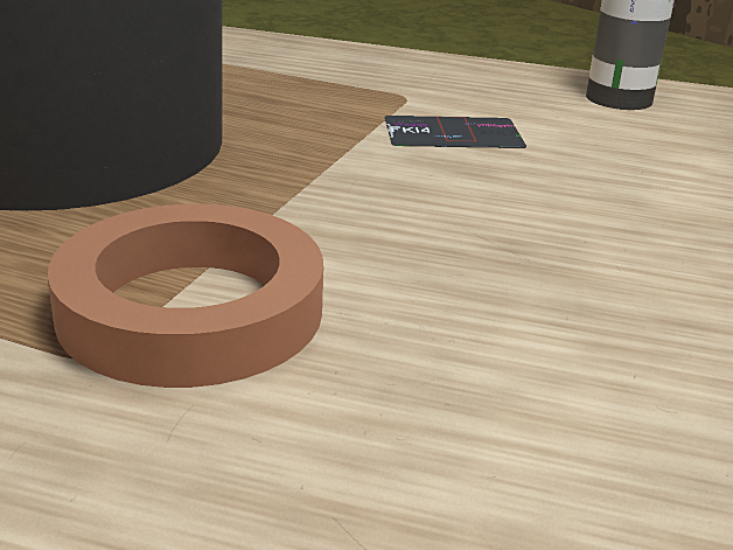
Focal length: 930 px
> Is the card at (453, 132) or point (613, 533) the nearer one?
point (613, 533)
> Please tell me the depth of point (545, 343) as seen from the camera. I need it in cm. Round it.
39 cm
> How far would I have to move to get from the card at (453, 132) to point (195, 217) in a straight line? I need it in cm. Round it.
23 cm
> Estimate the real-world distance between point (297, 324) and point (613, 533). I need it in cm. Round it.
14 cm
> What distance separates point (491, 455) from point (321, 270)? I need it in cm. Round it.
11 cm
